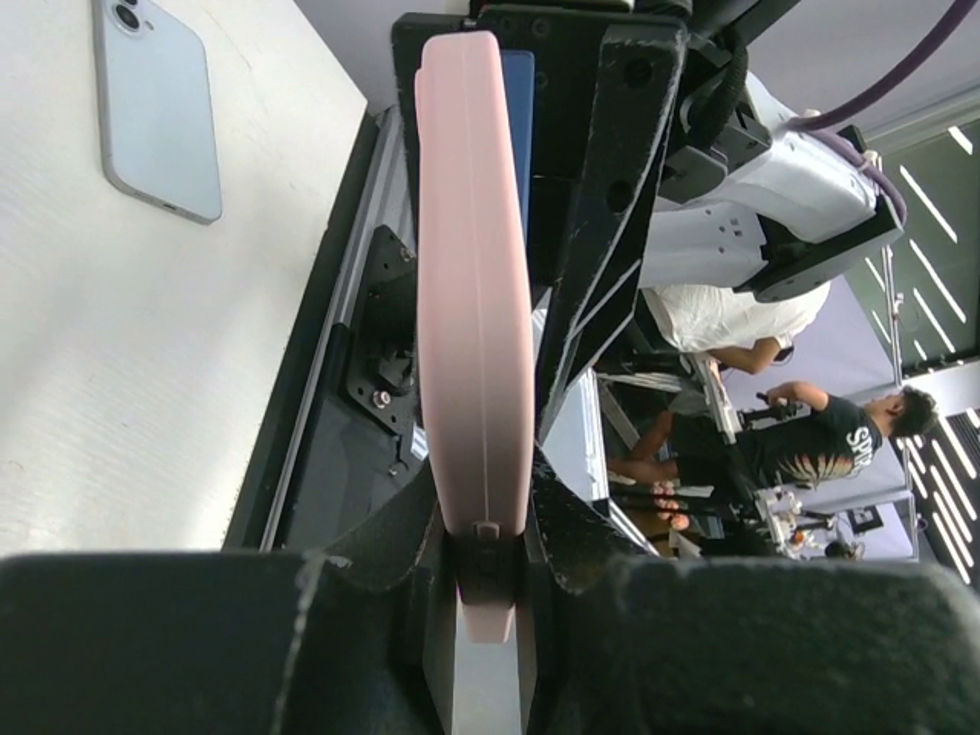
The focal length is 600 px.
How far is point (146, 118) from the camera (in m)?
0.34
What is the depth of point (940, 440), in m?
3.86
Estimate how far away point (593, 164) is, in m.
0.17
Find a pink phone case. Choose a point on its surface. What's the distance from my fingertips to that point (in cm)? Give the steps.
Where the fingertips would meet: pixel (486, 446), depth ≈ 14.9 cm
Pink phone case: pixel (475, 290), depth ≈ 7.0 cm
Ahead = object depth − fingertip depth = 7.0 − 14.9 = -7.9 cm
Right of the fingertips ≈ 0.0 cm
Down from the fingertips ≈ -2.7 cm
Total distance = √(ahead² + right² + down²) = √((-7.9)² + 0.0² + (-2.7)²) = 8.3 cm
